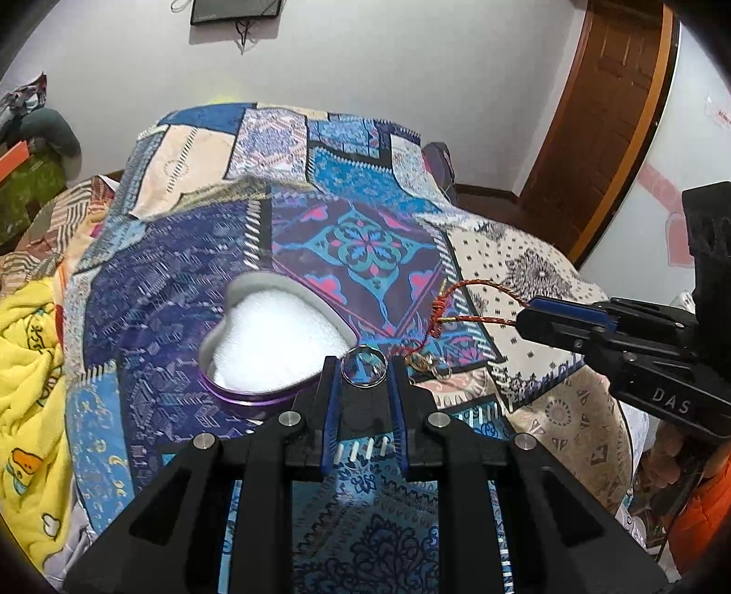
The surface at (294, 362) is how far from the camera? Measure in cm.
16.6 cm.
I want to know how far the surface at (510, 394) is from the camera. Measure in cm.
21.5 cm.
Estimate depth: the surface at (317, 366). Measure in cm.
16.6 cm.
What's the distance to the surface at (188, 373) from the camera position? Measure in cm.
16.2 cm.
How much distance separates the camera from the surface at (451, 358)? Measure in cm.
23.2 cm.
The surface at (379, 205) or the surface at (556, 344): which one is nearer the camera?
The surface at (556, 344).
